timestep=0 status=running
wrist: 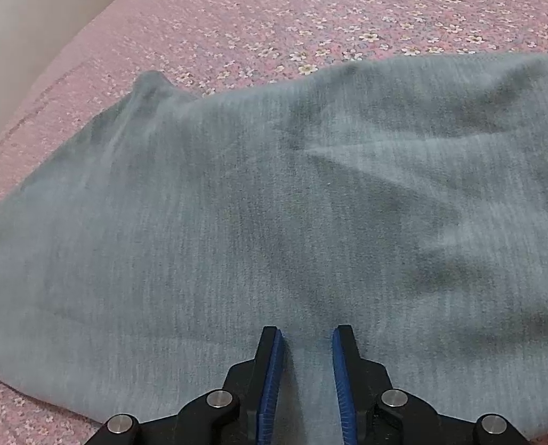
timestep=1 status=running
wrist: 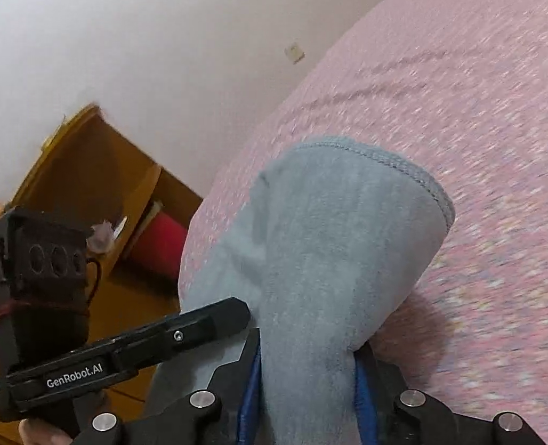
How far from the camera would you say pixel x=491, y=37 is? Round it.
0.25 m or so.
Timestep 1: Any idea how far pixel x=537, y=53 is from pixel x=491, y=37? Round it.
Straight line: 0.07 m.
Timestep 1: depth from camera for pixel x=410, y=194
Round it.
About 0.11 m.
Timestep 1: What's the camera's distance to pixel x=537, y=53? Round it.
About 0.20 m from the camera.
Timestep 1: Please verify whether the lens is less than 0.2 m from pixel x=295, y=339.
yes
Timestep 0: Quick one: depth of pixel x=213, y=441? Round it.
Depth: 0.06 m.
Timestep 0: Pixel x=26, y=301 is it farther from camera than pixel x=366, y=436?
yes
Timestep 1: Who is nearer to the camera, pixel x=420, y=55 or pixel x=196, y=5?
Pixel x=420, y=55 is in front.
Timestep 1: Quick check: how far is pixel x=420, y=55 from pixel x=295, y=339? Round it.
Just about 0.35 m.
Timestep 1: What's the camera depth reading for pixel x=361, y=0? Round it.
The depth is 1.44 m.
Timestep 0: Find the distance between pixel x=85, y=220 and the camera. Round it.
That's 0.18 m.
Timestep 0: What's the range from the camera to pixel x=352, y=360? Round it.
The camera is 0.09 m from pixel x=352, y=360.
